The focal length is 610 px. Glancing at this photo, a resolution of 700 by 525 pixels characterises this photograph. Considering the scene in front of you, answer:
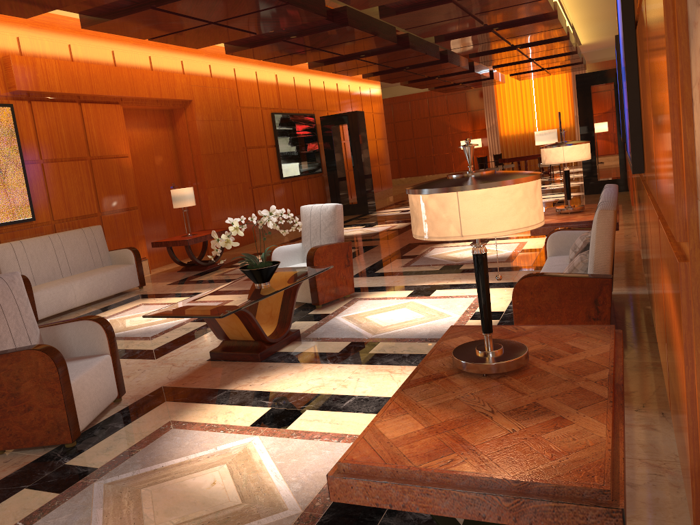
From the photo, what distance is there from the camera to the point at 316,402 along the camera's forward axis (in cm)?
359

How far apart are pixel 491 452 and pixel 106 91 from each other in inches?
337

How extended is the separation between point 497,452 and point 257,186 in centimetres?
1128

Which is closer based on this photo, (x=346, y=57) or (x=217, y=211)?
(x=217, y=211)

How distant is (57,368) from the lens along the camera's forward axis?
3293mm

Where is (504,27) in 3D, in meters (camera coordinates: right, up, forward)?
(2.72, 3.71, 10.65)

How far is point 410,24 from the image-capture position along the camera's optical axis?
9.20 metres

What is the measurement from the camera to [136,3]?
262 inches

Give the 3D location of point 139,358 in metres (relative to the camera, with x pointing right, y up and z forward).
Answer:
(-1.73, -0.99, 4.98)

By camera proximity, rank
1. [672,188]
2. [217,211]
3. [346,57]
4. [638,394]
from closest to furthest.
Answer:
1. [672,188]
2. [638,394]
3. [217,211]
4. [346,57]

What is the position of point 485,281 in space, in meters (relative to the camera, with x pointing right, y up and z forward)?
(0.47, -0.15, 2.11)

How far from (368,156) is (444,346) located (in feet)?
42.1

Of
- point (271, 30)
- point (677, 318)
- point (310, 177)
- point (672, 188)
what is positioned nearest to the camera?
point (672, 188)

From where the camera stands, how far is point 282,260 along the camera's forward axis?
6.29 meters

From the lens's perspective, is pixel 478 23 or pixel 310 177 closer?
pixel 478 23

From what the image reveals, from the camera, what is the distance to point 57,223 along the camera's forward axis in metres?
8.02

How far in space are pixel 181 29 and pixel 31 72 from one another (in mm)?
1956

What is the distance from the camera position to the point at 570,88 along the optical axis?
75.8 feet

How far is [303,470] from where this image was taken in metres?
2.81

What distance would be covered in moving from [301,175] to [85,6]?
25.6 feet

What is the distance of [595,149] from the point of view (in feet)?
41.1

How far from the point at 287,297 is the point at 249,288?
0.36 m

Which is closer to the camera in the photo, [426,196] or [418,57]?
[426,196]
